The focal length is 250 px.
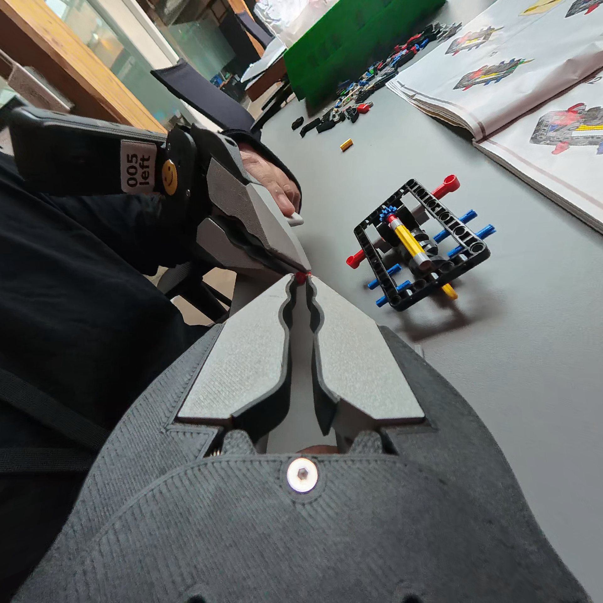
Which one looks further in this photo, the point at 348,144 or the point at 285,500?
the point at 348,144

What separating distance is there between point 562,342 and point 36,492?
0.34 metres

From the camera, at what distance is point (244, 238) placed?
18.3 centimetres

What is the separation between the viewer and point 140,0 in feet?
13.08

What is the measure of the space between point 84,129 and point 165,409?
18.3 cm

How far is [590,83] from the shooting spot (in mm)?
175

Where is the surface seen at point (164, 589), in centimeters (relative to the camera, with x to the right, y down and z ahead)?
(-2.0, 4.2, 3.7)

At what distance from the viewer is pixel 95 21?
3.07 metres

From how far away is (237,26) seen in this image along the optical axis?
4.62m

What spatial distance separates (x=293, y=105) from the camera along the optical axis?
2.124ft

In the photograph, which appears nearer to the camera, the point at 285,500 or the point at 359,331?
the point at 285,500

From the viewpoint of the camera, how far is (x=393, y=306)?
0.15 meters

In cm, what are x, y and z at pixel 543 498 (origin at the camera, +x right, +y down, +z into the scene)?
(9.2, 7.5, 9.6)

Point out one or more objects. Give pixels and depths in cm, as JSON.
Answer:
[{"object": "green bin", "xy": [342, 49], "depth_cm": 45.9}, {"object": "black frame assembly", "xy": [421, 244], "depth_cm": 16.6}, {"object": "open instruction booklet", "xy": [522, 81], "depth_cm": 19.6}]

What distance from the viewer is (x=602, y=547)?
3.30 inches

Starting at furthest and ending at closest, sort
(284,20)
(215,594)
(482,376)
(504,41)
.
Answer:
(284,20) → (504,41) → (482,376) → (215,594)

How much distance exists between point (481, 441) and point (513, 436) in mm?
74

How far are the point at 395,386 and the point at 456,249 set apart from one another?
0.334 feet
